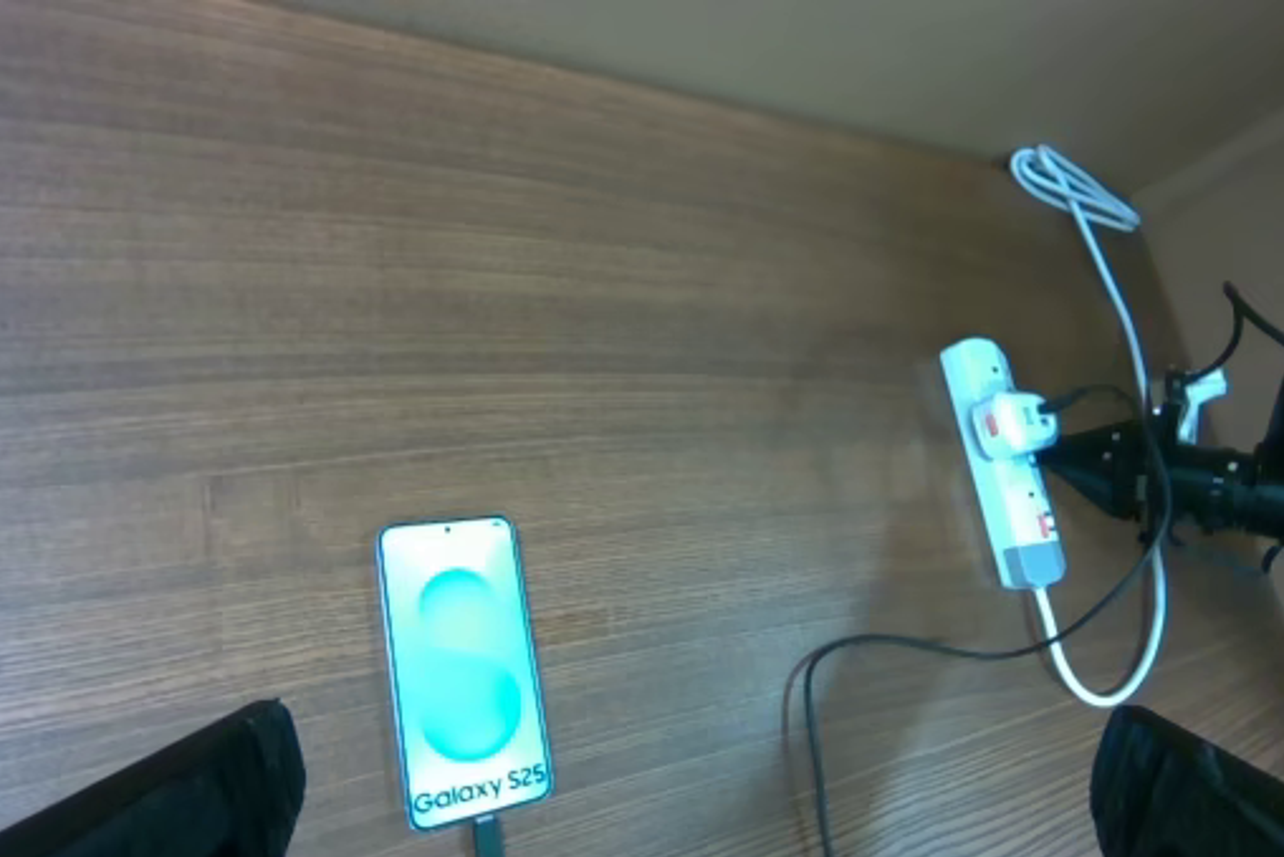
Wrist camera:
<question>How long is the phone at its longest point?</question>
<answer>14.3 centimetres</answer>
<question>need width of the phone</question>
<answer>6.9 centimetres</answer>
